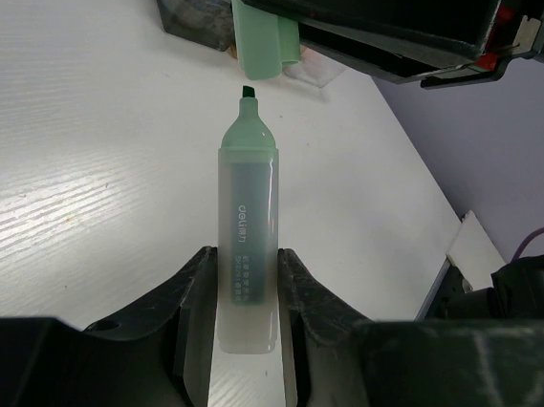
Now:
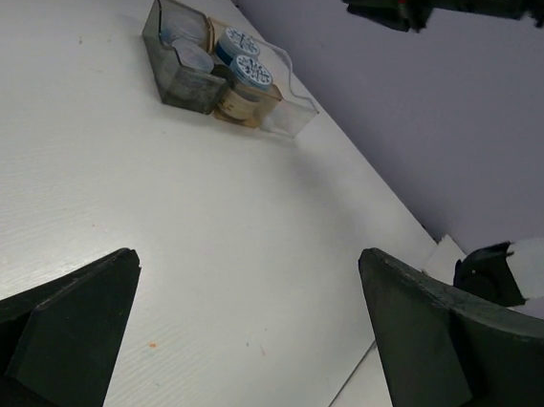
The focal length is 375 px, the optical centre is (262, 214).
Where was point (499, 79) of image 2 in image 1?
out of view
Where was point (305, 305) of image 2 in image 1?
hidden
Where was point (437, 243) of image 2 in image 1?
[461, 221]
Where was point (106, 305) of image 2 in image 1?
on the gripper
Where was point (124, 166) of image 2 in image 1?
[113, 124]
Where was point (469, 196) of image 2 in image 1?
[506, 173]
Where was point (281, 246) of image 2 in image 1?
[305, 233]
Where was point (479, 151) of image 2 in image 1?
[529, 123]
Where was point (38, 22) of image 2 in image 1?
out of view
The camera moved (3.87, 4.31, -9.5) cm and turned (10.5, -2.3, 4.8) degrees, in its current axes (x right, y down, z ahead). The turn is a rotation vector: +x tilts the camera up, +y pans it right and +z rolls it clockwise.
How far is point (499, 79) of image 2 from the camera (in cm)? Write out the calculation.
Match in image 1: out of view, so can't triangulate
Depth by eye ≈ 63.9 cm
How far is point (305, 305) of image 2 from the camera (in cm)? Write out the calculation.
Match in image 1: hidden, so can't triangulate
Depth by eye ≈ 42.0 cm
